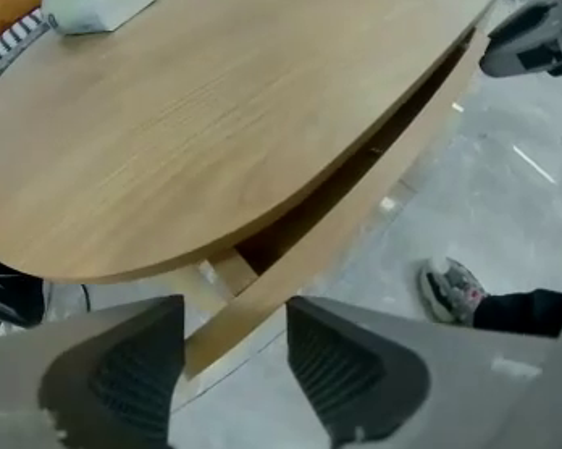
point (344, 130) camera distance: 110 millimeters.
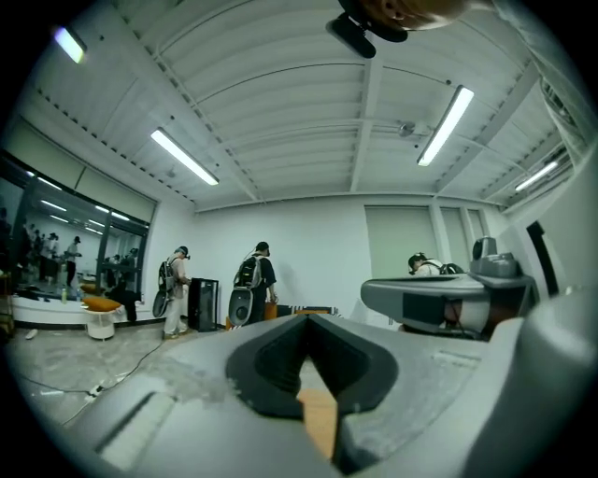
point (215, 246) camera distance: 2695 millimeters.
